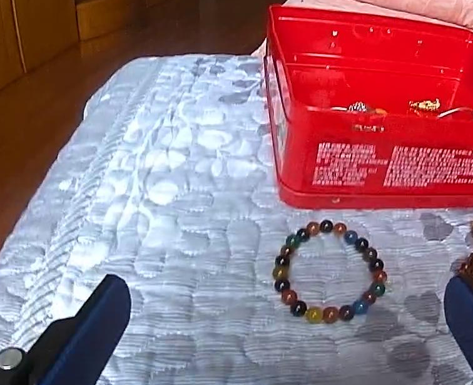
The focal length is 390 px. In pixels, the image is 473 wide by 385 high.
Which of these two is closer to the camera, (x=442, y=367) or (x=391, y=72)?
(x=442, y=367)

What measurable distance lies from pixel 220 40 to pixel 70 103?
2.892 feet

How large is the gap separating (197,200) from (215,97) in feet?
0.45

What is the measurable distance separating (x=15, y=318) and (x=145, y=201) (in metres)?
0.11

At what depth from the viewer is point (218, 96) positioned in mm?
345

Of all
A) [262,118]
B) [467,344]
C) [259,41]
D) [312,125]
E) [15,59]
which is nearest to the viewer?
[467,344]

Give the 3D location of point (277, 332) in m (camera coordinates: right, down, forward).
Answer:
(0.018, 0.066, 0.172)

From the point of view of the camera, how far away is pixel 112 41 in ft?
5.84

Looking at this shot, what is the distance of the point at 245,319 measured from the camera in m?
0.18

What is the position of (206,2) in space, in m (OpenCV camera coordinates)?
(-0.238, -1.286, 2.409)

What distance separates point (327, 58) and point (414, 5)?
2.045 feet

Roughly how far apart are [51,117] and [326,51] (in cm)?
114.5

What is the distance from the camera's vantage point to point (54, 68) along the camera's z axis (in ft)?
5.06

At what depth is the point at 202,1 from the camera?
2.43 m

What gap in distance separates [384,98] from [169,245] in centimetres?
25.8

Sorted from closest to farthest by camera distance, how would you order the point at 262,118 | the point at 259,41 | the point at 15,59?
1. the point at 262,118
2. the point at 15,59
3. the point at 259,41

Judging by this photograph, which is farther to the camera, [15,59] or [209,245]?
[15,59]

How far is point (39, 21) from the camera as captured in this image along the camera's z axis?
1.39 m

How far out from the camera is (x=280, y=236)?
0.22 m

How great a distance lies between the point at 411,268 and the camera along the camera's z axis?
0.654 ft

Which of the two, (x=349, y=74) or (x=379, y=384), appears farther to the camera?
(x=349, y=74)

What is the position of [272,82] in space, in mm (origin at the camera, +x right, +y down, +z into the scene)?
(26, -83, 282)

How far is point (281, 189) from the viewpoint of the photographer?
0.777ft
